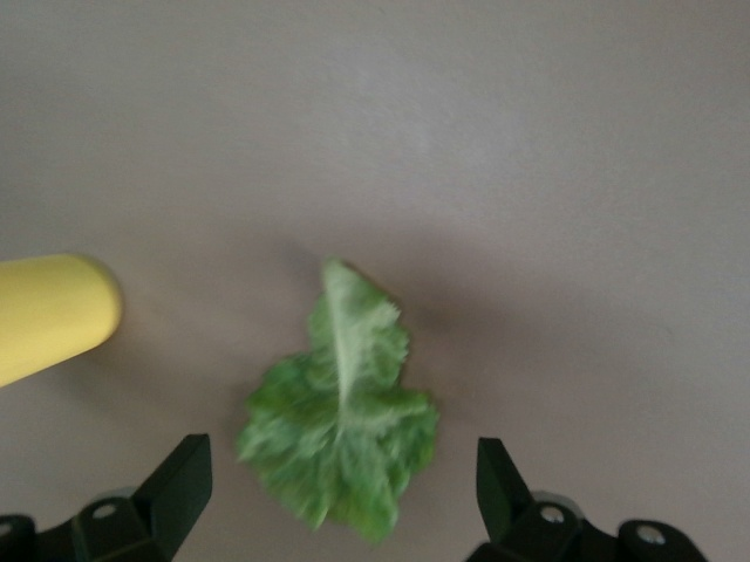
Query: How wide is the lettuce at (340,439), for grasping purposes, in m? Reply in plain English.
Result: The lettuce at (340,439) measures 0.111 m across.
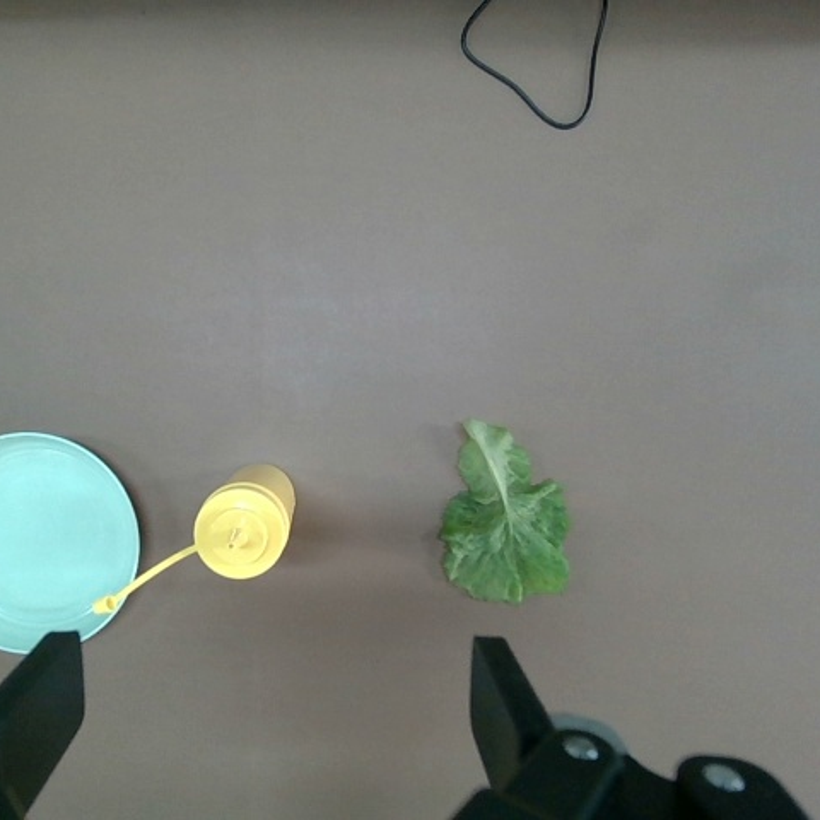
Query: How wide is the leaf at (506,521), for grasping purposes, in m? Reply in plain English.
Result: The leaf at (506,521) measures 0.111 m across.
